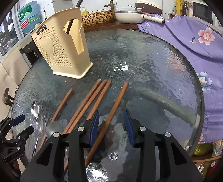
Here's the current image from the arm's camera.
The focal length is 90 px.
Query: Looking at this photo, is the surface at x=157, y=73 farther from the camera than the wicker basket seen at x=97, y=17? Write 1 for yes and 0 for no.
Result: 0
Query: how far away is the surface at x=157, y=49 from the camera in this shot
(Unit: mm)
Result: 253 millimeters.
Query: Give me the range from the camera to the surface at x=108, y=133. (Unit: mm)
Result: 117 millimeters.
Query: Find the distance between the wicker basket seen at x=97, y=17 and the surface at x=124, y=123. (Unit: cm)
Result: 82.1 centimeters.
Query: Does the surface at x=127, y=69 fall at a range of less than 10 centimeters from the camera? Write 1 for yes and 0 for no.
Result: 0
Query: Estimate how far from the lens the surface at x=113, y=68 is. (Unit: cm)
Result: 20.5 centimeters.
